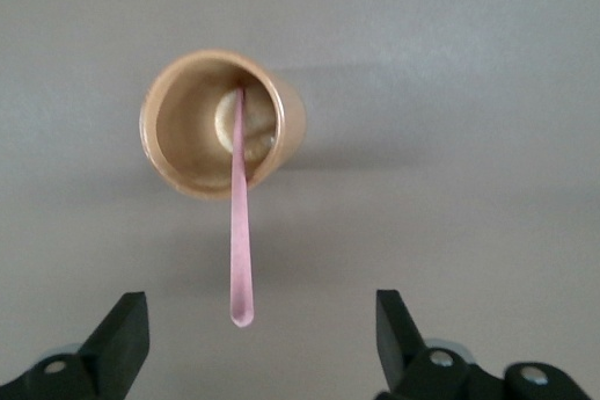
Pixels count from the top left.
How much is the width of the cup at (x=187, y=116)? About 0.083 m, judging by the image.
Estimate the distance from the camera to the cup at (x=187, y=116). The cup at (x=187, y=116) sits about 0.315 m away.
